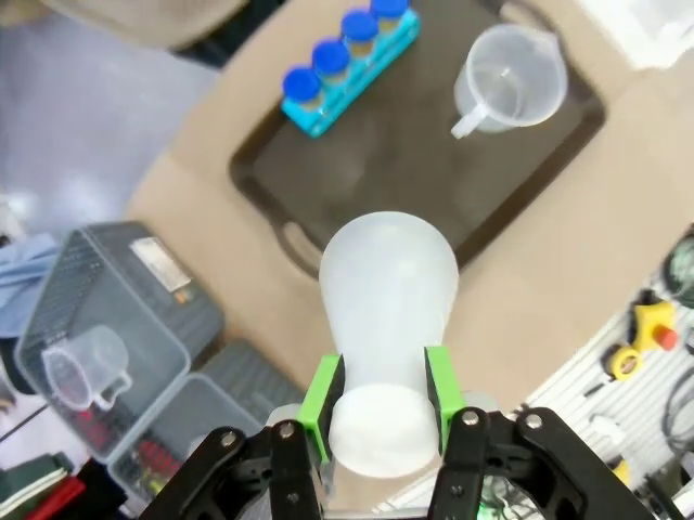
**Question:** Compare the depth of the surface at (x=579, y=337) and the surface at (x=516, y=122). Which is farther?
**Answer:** surface at (x=579, y=337)

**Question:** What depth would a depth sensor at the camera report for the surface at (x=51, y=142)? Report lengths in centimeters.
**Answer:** 146.8

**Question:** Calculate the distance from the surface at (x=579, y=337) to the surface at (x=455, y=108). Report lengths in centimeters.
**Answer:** 34.2

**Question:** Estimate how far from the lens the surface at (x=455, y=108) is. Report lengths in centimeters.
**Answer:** 42.0

